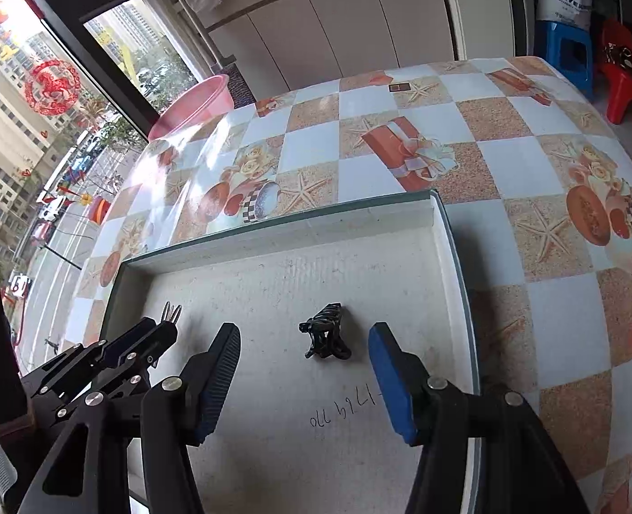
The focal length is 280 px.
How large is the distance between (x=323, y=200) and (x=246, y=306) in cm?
10.4

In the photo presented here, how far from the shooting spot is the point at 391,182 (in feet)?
0.692

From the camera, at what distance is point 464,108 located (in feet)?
0.727

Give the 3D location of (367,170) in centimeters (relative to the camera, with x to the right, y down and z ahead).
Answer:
(4.3, -7.3, 22.6)

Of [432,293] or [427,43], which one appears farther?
[427,43]

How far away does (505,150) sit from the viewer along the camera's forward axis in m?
0.184

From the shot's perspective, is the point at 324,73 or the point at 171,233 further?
the point at 324,73

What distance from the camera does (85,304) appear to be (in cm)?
27.9

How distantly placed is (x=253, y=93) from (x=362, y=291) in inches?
57.85

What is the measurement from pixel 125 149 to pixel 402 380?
124.2 centimetres

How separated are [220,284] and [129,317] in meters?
0.118

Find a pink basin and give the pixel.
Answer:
(195, 106)

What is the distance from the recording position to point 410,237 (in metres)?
0.179

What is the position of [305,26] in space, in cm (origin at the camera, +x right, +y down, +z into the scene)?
(-3.3, -104.1, 94.2)

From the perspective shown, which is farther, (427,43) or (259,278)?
(427,43)

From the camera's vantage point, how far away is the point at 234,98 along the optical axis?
1.068 m

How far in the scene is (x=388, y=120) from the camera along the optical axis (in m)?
0.249

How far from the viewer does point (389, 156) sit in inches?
8.85
